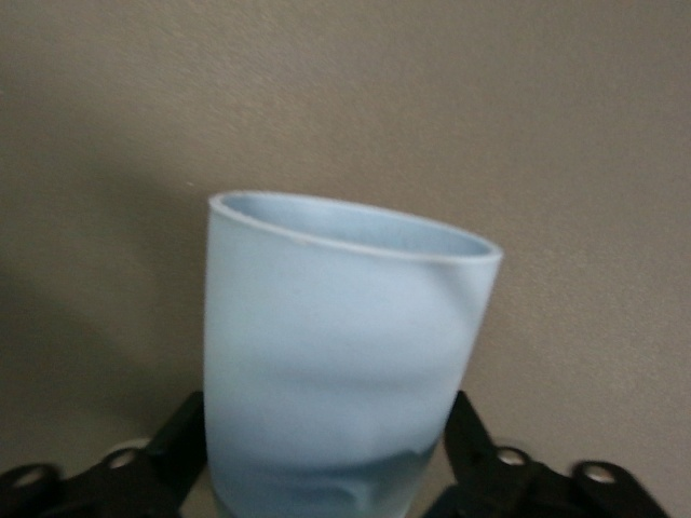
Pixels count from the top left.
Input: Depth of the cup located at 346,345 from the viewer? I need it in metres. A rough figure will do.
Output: approx. 0.09 m
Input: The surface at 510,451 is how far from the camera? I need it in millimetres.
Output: approx. 109 mm
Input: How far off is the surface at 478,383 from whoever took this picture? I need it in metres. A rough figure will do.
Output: approx. 0.17 m
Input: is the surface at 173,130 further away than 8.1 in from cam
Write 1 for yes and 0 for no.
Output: 0
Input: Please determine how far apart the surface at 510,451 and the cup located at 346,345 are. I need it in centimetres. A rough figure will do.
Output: approx. 6 cm
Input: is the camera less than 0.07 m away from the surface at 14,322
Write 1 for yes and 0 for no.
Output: 0
